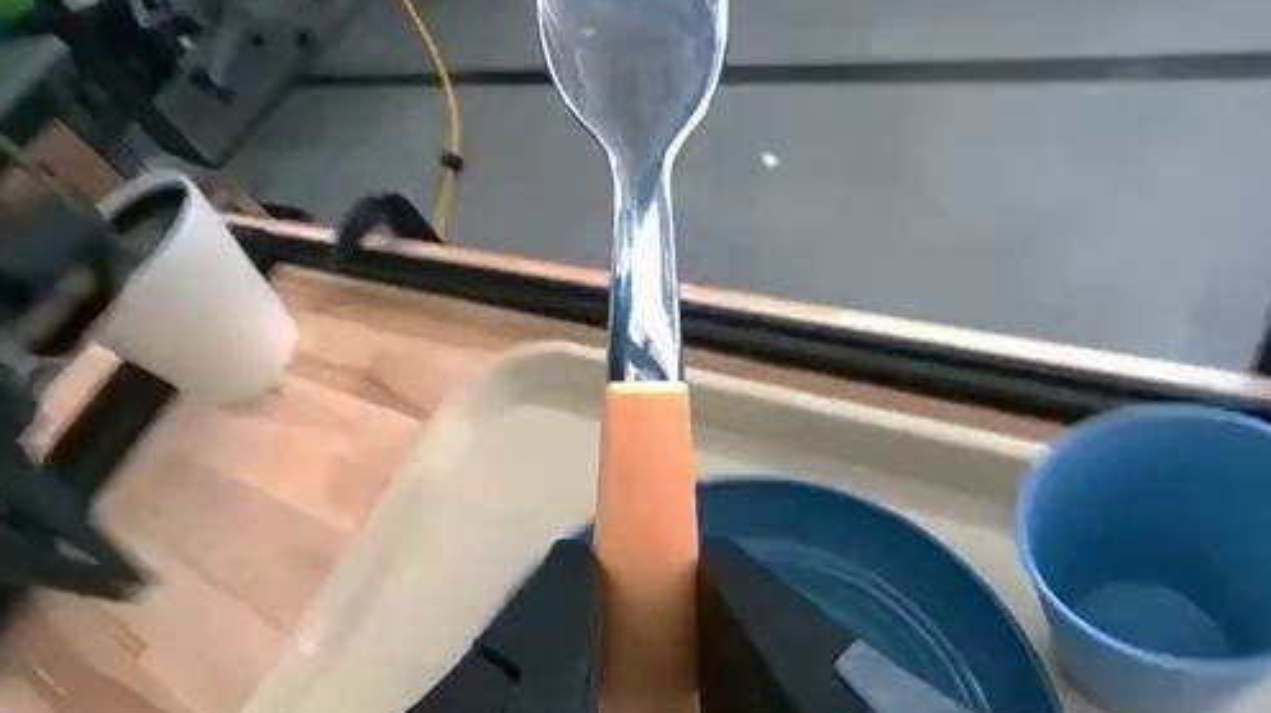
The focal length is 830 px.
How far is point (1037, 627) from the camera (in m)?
0.332
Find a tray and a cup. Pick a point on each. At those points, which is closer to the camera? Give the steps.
Tray: at (489, 494), depth ≈ 48.7 cm
Cup: at (1190, 537), depth ≈ 28.0 cm
Depths: 28.0 < 48.7
Closer: cup
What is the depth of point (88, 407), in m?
0.700
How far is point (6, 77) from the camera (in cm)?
93.0
